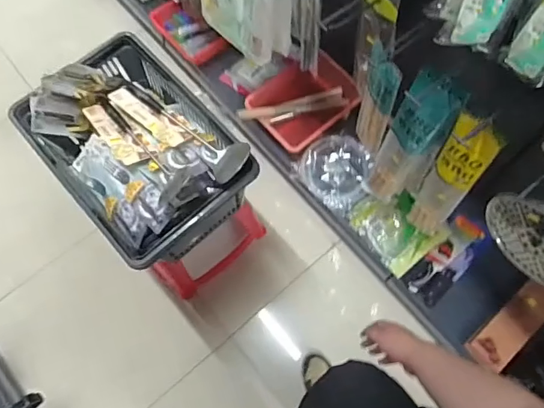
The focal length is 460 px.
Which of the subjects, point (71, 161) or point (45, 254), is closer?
point (71, 161)

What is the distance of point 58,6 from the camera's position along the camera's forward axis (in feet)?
7.216

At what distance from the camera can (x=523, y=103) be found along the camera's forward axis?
1024mm

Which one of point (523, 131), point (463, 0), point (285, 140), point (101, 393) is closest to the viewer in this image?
point (463, 0)

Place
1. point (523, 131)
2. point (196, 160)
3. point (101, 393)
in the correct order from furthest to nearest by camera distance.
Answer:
1. point (101, 393)
2. point (523, 131)
3. point (196, 160)

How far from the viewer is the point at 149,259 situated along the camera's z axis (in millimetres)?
896

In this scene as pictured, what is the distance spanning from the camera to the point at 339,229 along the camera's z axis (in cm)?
144.5

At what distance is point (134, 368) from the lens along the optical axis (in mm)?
1630

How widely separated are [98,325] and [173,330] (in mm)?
254

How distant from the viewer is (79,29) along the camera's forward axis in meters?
2.234

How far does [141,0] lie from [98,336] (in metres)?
1.186

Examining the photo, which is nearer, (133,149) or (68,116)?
(133,149)

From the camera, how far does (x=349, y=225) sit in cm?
139.3

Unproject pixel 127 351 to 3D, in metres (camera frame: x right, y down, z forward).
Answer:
(-0.496, 0.508, 1.643)

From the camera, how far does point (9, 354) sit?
5.078ft

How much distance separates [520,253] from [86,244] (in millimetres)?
1340

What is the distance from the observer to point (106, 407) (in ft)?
5.282

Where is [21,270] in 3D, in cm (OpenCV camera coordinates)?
(-96.4, 25.8, 187.2)

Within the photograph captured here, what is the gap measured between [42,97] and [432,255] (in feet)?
3.536

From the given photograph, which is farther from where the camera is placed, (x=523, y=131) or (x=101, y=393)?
(x=101, y=393)

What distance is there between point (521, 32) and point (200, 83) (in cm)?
131.9

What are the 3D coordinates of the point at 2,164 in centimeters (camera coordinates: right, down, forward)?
(-103.0, -15.0, 186.3)

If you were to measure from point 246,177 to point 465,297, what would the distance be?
767mm
